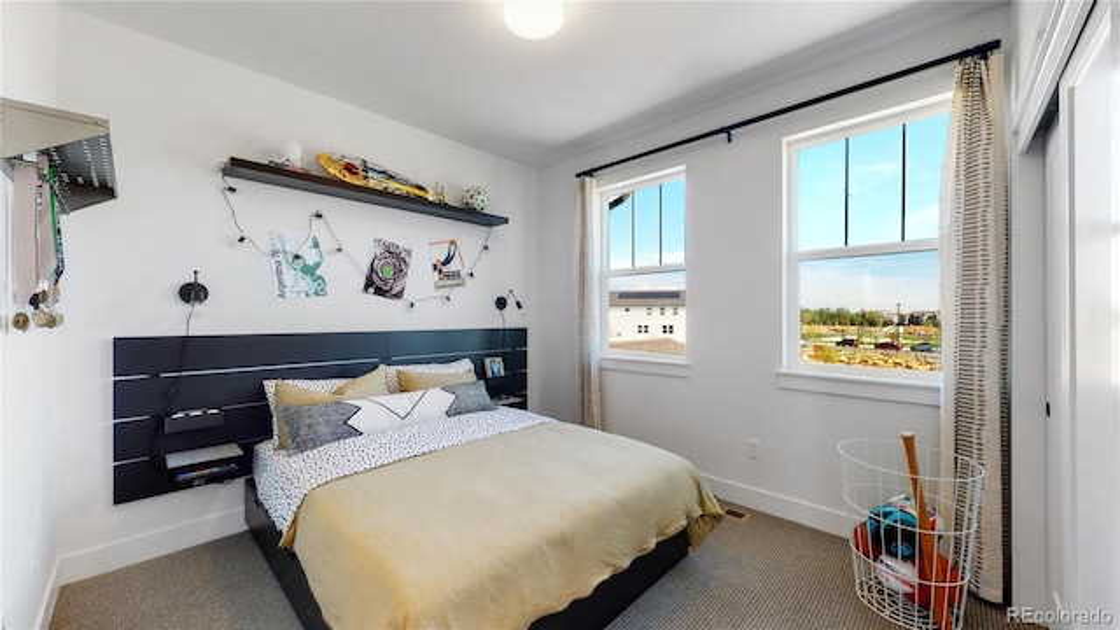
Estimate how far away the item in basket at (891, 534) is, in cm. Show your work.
Edges: (891, 502), (891, 556)
Real span ~ 23.2 cm
Apparent span = 556 - 502 = 54 px
Focal length ~ 430 px
Distance = focal length * real span / apparent span = 430 * 23.2 / 54 = 184.7 cm
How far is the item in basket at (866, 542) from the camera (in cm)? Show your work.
Edges: (855, 524), (874, 561)
Real span ~ 18.7 cm
Apparent span = sqrt((874 - 855)**2 + (561 - 524)**2) = 42 px
Distance = focal length * real span / apparent span = 430 * 18.7 / 42 = 191.5 cm
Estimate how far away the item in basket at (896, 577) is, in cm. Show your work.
Edges: (874, 567), (918, 582)
Real span ~ 18.7 cm
Apparent span = sqrt((918 - 874)**2 + (582 - 567)**2) = 46 px
Distance = focal length * real span / apparent span = 430 * 18.7 / 46 = 174.8 cm
